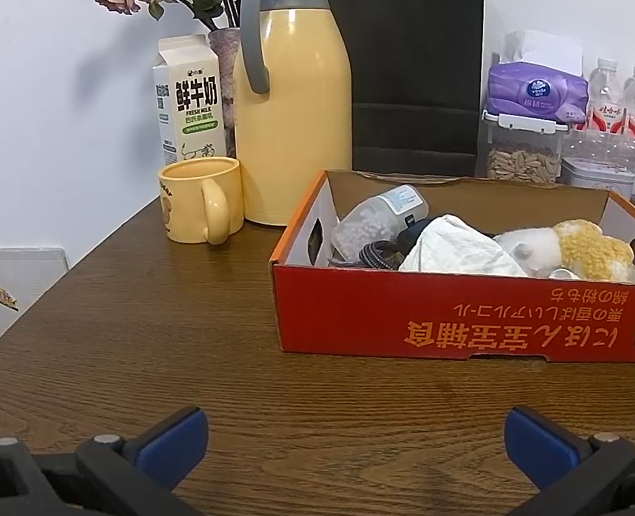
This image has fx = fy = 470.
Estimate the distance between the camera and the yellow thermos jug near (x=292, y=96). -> Roughly 48.1 centimetres
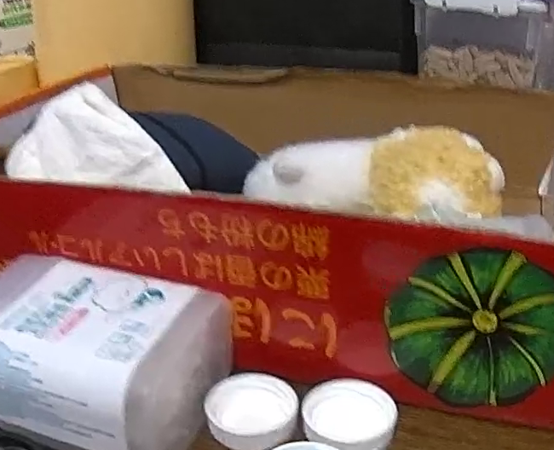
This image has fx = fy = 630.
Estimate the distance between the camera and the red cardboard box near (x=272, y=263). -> Roughly 20.3 centimetres
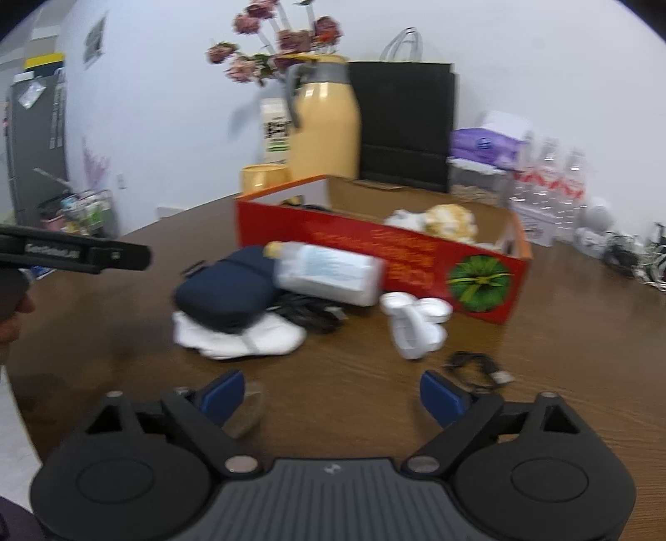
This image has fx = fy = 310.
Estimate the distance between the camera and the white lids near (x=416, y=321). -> Roughly 20.6 centimetres
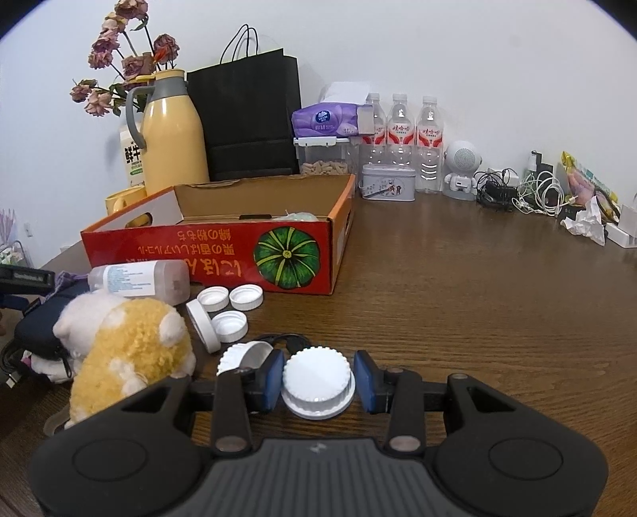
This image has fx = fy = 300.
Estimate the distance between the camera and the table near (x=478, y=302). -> Roughly 24.6 centimetres
